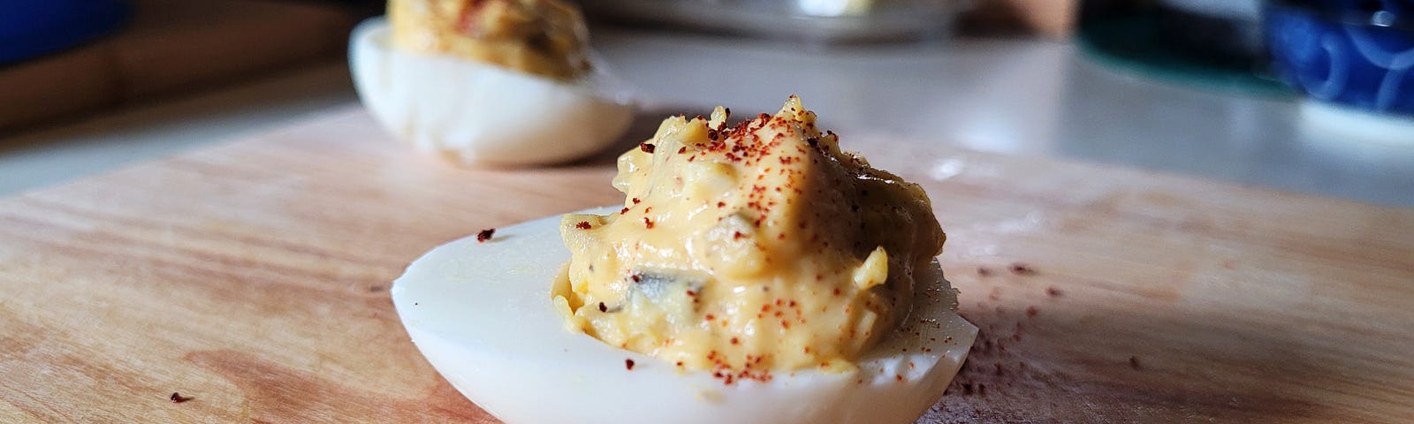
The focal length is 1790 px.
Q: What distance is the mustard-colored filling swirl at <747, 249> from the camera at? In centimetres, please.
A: It's roughly 18.3 cm from the lens.
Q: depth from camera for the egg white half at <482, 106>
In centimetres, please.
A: Looks like 28.6 cm.
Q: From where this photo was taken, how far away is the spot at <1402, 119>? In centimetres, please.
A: Close to 34.6 cm.
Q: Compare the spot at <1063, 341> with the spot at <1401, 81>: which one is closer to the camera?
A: That's the spot at <1063, 341>.
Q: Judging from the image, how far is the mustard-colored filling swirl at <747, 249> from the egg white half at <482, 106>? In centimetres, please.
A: Roughly 11.2 cm.
